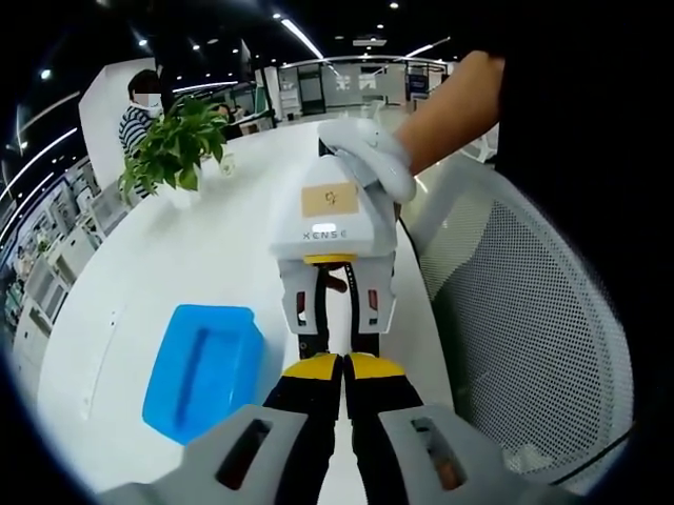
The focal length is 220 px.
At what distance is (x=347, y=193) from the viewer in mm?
98

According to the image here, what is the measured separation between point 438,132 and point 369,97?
6.282 meters

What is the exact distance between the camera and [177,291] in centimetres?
31.7

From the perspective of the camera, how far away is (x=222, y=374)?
8.26 inches

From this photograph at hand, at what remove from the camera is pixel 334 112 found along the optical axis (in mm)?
5245

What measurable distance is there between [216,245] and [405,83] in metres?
6.294

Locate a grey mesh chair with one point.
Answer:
(527, 317)

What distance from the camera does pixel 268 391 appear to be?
0.653 ft

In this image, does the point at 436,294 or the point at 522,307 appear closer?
the point at 522,307

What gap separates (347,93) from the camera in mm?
4875

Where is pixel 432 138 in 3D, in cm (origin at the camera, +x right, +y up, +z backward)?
(8.7, 11.0, -18.0)

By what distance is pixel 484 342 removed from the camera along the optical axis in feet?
0.651

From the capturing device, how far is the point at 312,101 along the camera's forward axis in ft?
16.572

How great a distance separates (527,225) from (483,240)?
0.073 metres

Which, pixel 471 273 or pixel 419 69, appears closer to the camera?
pixel 471 273

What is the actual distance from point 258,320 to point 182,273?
22.2 centimetres

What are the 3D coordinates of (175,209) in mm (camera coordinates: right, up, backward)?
(-562, 148, -588)

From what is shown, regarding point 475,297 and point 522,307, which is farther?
point 475,297
